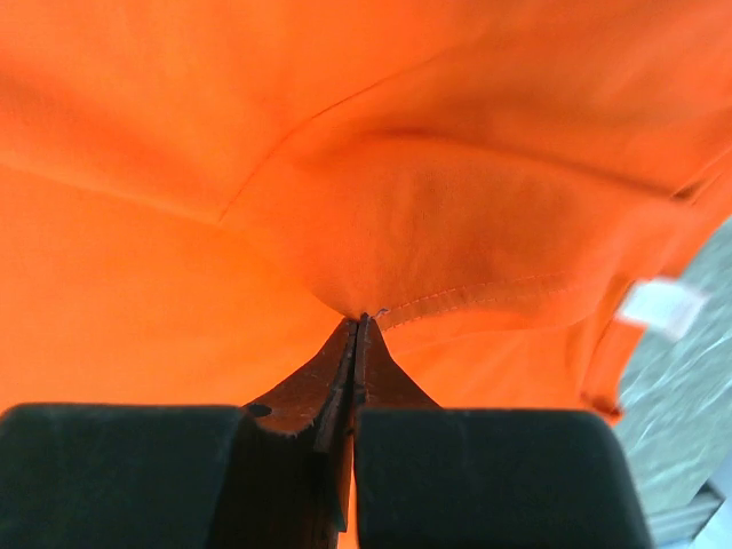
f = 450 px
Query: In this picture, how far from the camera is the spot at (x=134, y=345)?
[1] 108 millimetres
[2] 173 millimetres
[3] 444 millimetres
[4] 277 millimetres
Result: [2]
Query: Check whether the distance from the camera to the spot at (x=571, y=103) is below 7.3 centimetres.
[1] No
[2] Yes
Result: [1]
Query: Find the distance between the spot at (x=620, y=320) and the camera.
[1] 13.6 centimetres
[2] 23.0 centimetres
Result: [2]
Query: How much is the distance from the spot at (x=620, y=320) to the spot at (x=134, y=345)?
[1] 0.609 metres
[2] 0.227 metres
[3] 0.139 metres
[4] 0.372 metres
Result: [2]
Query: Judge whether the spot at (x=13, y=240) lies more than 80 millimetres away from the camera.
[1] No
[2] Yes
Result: [2]
